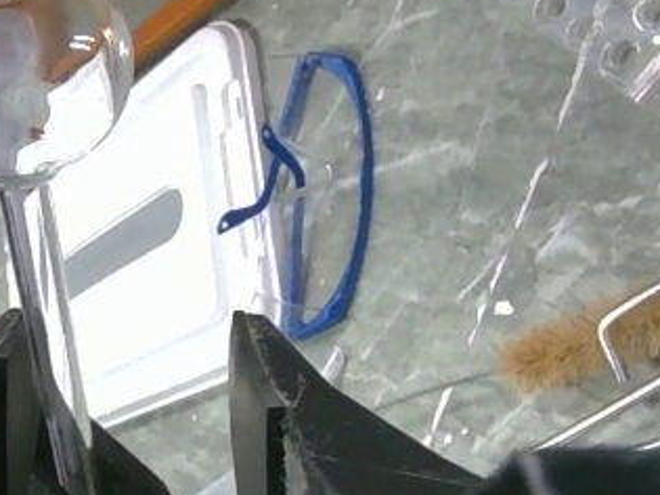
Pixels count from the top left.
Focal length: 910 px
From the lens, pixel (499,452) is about 385 mm away.
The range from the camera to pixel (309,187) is 483 mm.
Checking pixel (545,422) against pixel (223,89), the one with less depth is pixel (545,422).
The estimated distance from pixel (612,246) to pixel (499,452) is 93 mm.
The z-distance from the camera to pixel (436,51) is 439 mm.
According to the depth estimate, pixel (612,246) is 366 mm from the camera.
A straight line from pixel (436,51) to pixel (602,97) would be 89 mm long.
